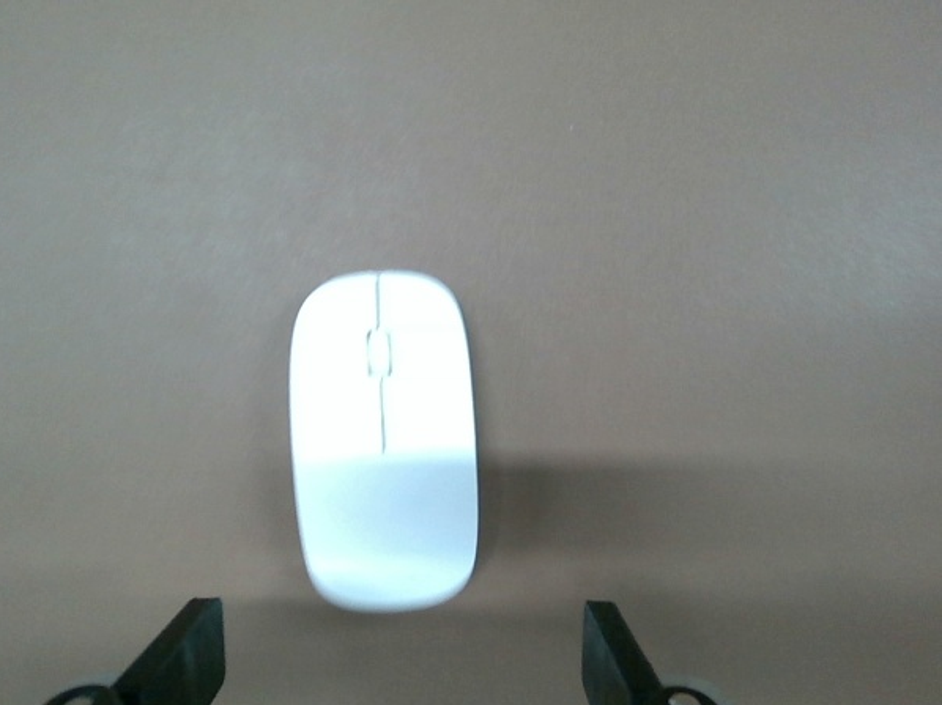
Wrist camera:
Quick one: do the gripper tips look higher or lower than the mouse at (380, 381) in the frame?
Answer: The gripper tips are lower in the frame.
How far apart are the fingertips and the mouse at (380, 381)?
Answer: Looks like 7.0 centimetres.
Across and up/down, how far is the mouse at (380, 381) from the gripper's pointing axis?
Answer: Shift 0.9 centimetres to the left and 6.0 centimetres up.
